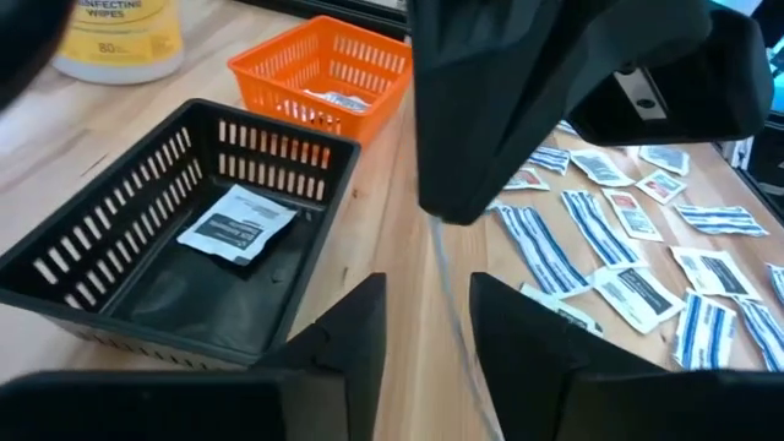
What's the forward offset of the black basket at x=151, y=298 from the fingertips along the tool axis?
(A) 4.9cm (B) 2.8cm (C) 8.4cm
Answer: (C)
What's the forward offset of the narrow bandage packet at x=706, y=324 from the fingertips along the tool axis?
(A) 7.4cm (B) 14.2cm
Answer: (B)
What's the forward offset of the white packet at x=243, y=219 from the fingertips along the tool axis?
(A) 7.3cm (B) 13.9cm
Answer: (B)
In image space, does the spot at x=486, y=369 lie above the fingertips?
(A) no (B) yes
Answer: (A)
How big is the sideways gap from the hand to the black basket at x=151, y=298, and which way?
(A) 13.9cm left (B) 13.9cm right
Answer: (A)
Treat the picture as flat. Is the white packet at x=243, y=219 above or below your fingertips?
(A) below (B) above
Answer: (B)
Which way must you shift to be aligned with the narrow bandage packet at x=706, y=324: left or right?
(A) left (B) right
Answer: (B)
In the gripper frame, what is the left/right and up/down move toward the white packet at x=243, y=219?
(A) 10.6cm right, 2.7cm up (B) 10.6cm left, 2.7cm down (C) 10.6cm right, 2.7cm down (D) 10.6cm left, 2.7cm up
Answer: (B)
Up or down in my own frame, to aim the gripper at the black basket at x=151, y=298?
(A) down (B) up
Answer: (A)
